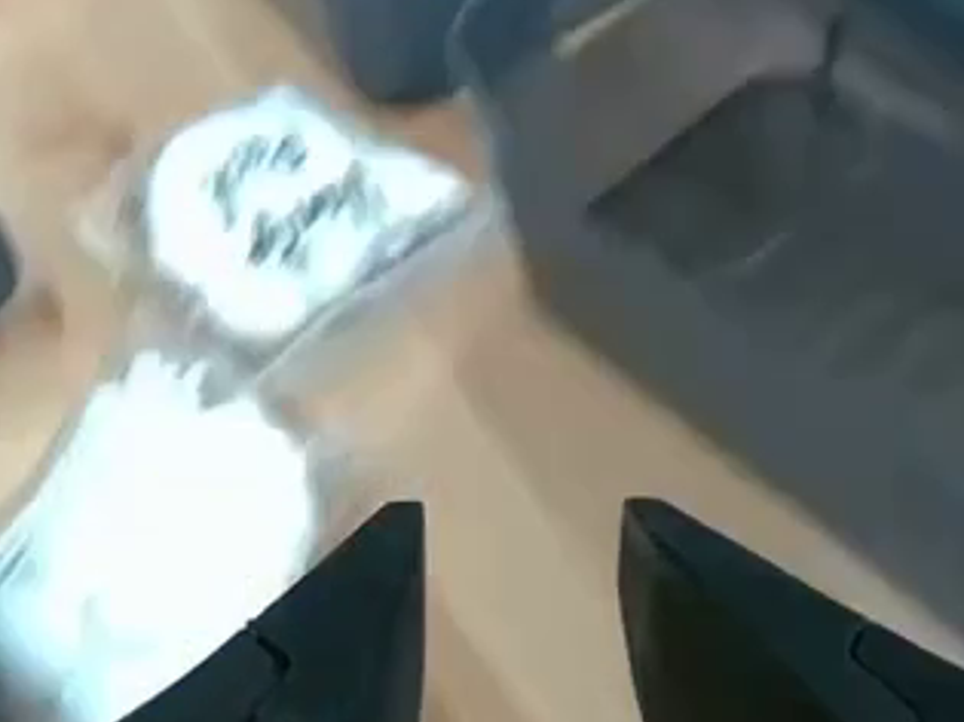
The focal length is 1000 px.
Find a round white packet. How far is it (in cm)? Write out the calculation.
Location: (273, 200)
Edge pixels: (167, 286), (372, 135)
Span in pixels = sqrt((372 - 167)**2 + (286 - 135)**2) = 255 px
Physical span ~ 7.4 cm
Distance = focal length * physical span / span in pixels = 1000 * 7.4 / 255 = 29.0 cm
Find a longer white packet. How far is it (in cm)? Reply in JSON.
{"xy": [160, 524], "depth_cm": 22.5}
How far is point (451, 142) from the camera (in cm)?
31.7
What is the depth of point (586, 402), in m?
0.258
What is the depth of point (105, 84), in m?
0.362
